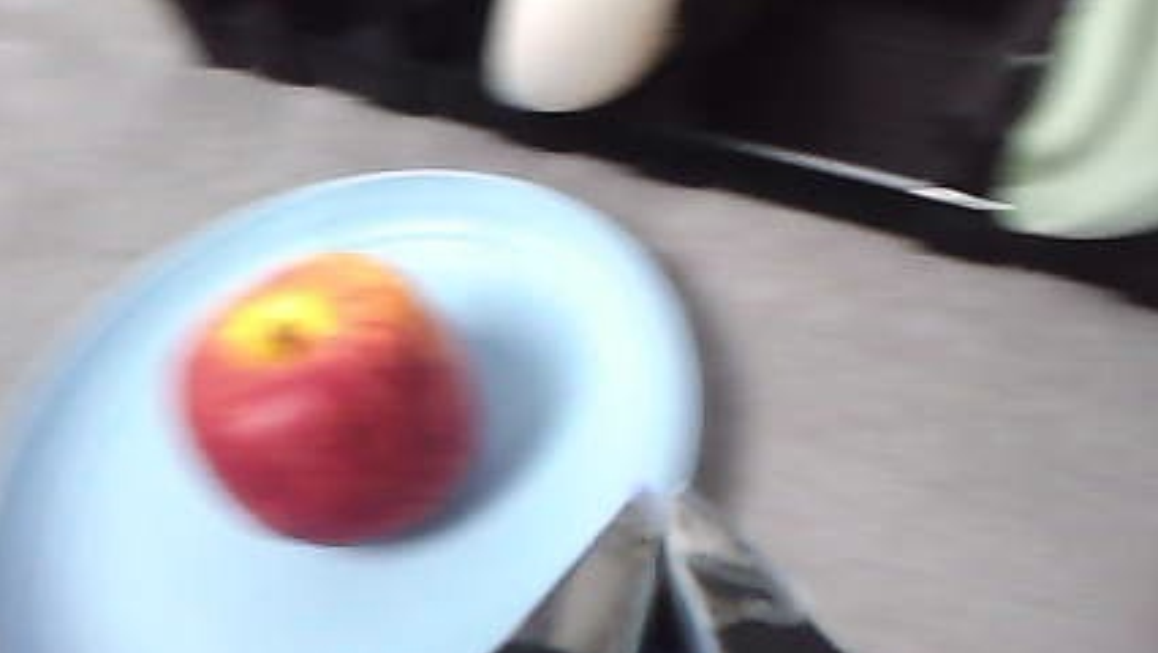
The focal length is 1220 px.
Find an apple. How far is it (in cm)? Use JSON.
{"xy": [330, 404], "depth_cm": 29.2}
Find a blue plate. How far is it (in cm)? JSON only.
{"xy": [142, 629], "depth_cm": 33.4}
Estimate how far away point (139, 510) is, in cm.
35.6
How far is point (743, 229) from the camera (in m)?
0.39
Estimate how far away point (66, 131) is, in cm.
47.9
